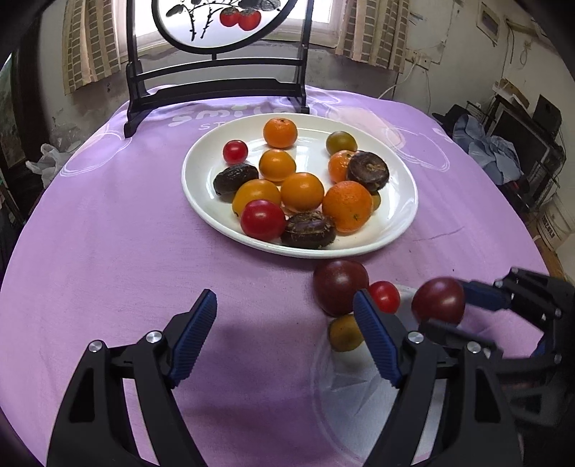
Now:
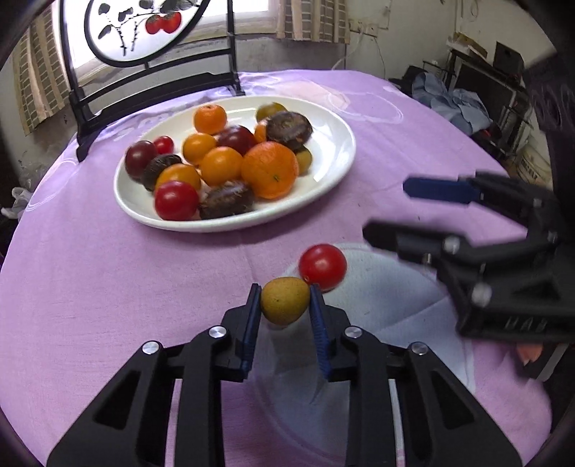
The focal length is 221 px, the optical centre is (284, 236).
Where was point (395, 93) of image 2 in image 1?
[443, 137]
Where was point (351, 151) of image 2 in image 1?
[414, 203]
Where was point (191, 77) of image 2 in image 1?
[257, 80]
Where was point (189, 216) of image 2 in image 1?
[273, 238]
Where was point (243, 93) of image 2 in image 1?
[308, 110]
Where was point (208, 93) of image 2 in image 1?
[270, 99]
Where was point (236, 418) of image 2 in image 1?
[292, 425]
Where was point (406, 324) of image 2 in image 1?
hidden
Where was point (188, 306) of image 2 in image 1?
[259, 321]
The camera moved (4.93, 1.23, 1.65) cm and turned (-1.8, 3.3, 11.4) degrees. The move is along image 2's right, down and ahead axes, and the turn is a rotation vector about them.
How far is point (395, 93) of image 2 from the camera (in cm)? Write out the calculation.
Match in image 1: (443, 137)
Lens distortion: too large to triangulate
Depth by eye ≈ 40.4 cm
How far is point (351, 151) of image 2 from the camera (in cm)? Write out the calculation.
Match in image 1: (414, 203)
Lens distortion: too large to triangulate
Depth by eye ≈ 17.9 cm
